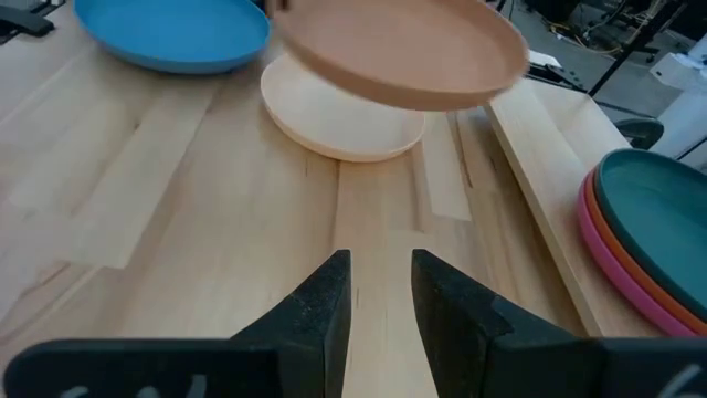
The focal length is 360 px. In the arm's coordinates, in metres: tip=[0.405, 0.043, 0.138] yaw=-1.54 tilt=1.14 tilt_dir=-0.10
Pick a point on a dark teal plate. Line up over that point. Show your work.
Dark teal plate: at (652, 191)
Where the gripper would land: (302, 397)
Gap right in the picture ≈ 0.309 m
Gap up in the picture ≈ 0.178 m
Picture right, in the arm's axes = (cos(yaw), sin(yaw)) = (cos(-1.54), sin(-1.54)) = (0.031, -1.000)
Picture up, in the arm's axes = (-sin(yaw), cos(yaw)) = (1.000, 0.031)
Move = gap right × picture right + gap up × picture up = 0.309 × (0.031, -1.000) + 0.178 × (1.000, 0.031) = (0.188, -0.303) m
Goal = tip + move = (0.405, 0.043) + (0.188, -0.303) = (0.593, -0.260) m
Length of the move = √(0.188² + (-0.303)²) = 0.357 m
Lined up to begin with (within 0.02 m)? 0.357 ≥ 0.02, so no
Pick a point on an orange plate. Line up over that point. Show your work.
Orange plate: at (664, 299)
Where the gripper would land: (302, 397)
Gap right in the picture ≈ 0.223 m
Gap up in the picture ≈ 0.052 m
Picture right, in the arm's axes = (cos(yaw), sin(yaw)) = (cos(-1.54), sin(-1.54)) = (0.031, -1.000)
Picture up, in the arm's axes = (-sin(yaw), cos(yaw)) = (1.000, 0.031)
Move = gap right × picture right + gap up × picture up = 0.223 × (0.031, -1.000) + 0.052 × (1.000, 0.031) = (0.059, -0.221) m
Goal = tip + move = (0.405, 0.043) + (0.059, -0.221) = (0.464, -0.178) m
Length of the move = √(0.059² + (-0.221)²) = 0.229 m
Lined up to begin with (within 0.02 m)? 0.229 ≥ 0.02, so no
